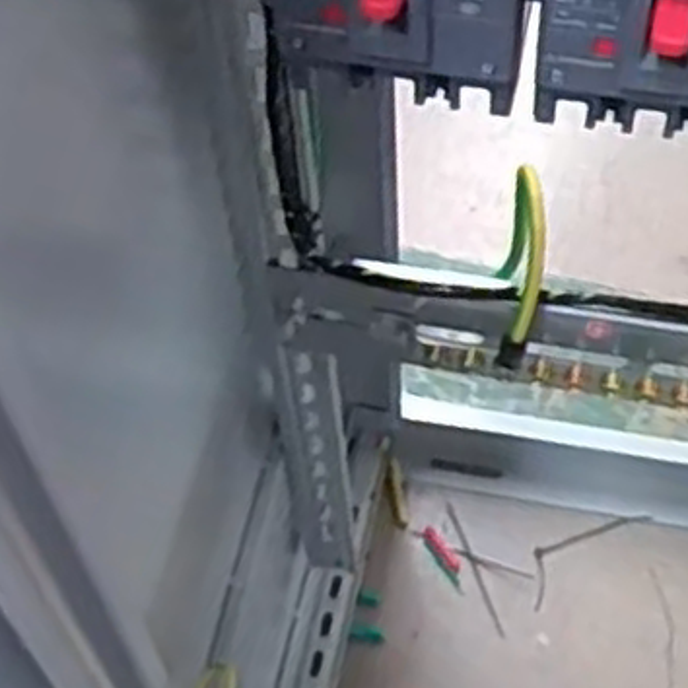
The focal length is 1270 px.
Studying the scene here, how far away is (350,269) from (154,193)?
0.367ft

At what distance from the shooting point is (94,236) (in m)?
0.473

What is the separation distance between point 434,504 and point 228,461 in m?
0.363

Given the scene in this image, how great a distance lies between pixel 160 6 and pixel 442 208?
0.752m

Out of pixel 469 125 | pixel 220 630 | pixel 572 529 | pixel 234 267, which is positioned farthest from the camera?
pixel 469 125

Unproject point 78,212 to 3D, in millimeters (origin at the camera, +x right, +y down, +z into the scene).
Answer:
(-95, -47, 456)

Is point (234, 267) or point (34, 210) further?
point (234, 267)

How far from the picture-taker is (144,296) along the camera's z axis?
52.7 centimetres

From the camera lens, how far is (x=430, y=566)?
3.256ft

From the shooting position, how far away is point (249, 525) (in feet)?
2.455

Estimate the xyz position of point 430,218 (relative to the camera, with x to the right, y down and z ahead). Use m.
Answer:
(0.082, -0.119, 1.197)

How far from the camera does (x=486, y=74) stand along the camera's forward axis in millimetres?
380

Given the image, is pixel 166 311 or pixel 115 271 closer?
pixel 115 271

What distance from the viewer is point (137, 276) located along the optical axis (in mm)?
516

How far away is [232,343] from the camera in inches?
25.24

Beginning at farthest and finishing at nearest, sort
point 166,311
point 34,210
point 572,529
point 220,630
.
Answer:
point 572,529, point 220,630, point 166,311, point 34,210

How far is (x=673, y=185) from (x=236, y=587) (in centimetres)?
61.3

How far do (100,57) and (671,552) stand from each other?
2.225ft

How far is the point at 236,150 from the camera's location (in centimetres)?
58.7

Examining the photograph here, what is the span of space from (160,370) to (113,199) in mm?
98

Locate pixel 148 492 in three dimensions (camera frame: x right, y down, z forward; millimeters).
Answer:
(-84, 63, 560)

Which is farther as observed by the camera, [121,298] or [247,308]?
[247,308]

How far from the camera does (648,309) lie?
58.1cm
